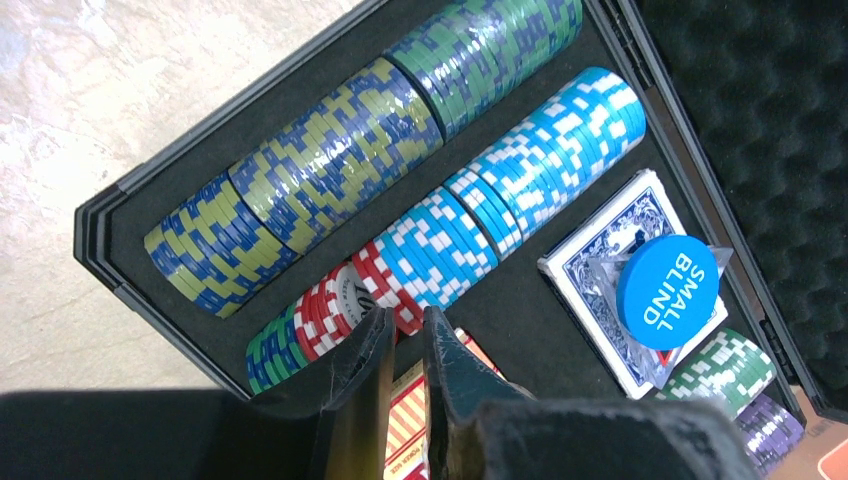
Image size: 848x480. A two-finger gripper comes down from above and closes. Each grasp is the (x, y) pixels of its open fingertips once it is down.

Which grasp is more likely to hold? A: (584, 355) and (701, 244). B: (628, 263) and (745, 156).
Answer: A

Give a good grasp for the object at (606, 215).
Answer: [[574, 352], [702, 237]]

